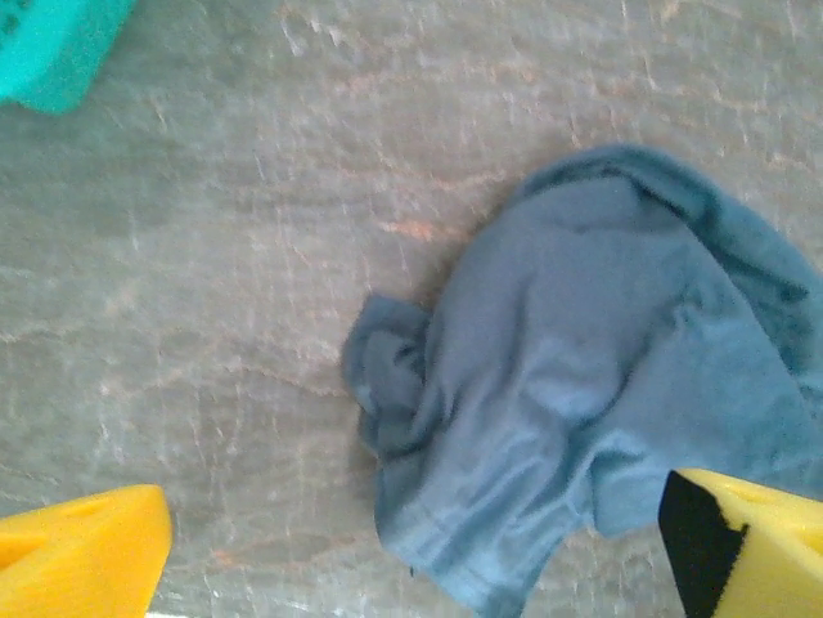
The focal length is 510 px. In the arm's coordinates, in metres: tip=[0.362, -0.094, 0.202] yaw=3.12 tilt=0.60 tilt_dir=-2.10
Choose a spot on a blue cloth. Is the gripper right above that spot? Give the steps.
Blue cloth: at (621, 334)
Spot straight below the gripper: (303, 398)
Gap right in the image ≈ 0.164 m
Gap up in the image ≈ 0.032 m
Image right, in the arm's axes = (cos(yaw), sin(yaw)) = (cos(3.12), sin(3.12)) = (-1.000, 0.022)
Image up, in the arm's axes = (-sin(yaw), cos(yaw)) = (-0.022, -1.000)
Move = gap right × image right + gap up × image up = 0.164 × (-1.000, 0.022) + 0.032 × (-0.022, -1.000) = (-0.165, -0.028) m
New position = tip + move = (0.362, -0.094) + (-0.165, -0.028) = (0.197, -0.122) m
Length of the move = √((-0.165)² + (-0.028)²) = 0.167 m
Lined up (within 0.02 m)? 0.167 ≥ 0.02, so no
